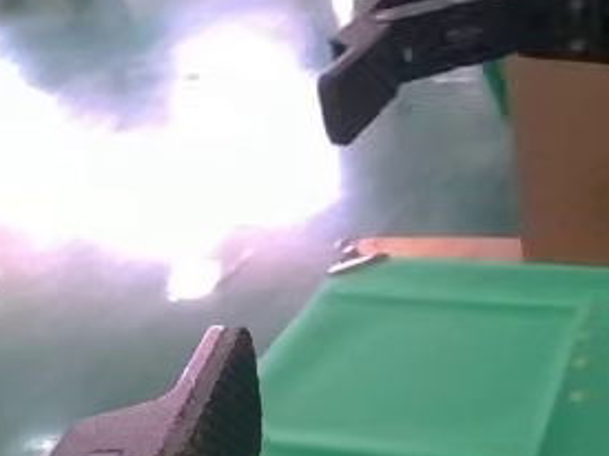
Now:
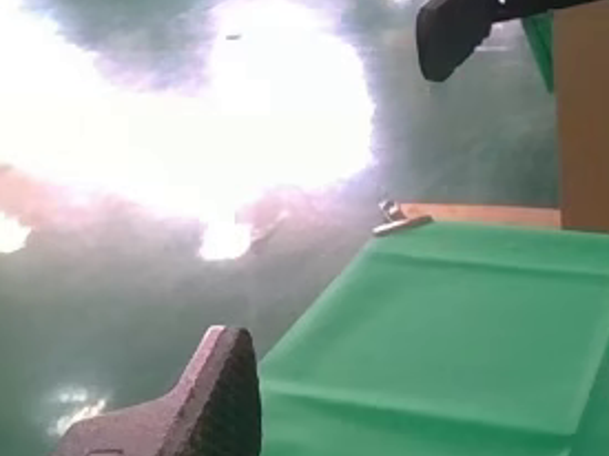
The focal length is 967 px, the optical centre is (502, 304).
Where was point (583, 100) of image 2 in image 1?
[539, 131]
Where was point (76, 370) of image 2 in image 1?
[41, 417]
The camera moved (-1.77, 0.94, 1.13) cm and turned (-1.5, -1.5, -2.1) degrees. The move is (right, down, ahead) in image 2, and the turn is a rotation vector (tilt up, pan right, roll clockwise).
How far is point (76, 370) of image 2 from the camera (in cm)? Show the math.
In image 1: (41, 417)
Lens distortion: small
Without the rotation = (41, 417) rotated by (1.5, 1.5, 2.1) degrees = (69, 374)
Disparity in x = 69 - 76 = -7 px, too small to triangulate
Estimated depth: about 200.5 cm
